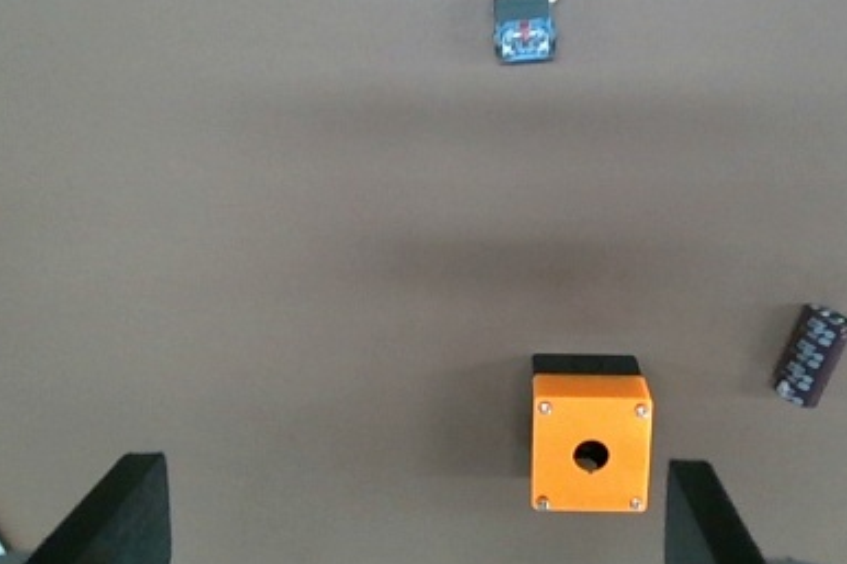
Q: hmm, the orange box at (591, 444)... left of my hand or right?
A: Right
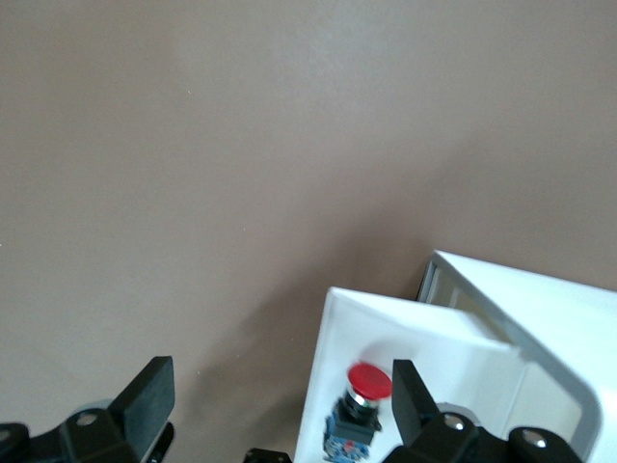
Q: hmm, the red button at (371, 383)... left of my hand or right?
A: Right
